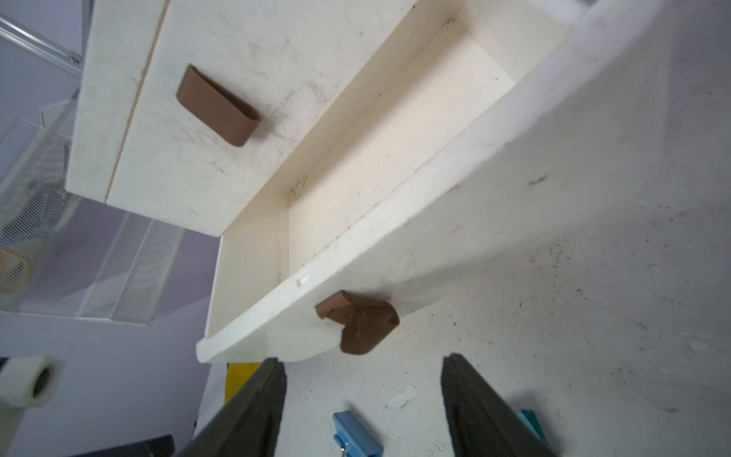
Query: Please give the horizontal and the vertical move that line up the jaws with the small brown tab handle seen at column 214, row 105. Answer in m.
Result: 0.077 m left, 0.080 m up
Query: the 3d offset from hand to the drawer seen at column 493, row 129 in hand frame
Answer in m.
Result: 0.032 m right, 0.079 m up, 0.005 m forward
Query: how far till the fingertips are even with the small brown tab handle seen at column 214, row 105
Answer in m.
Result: 0.080 m
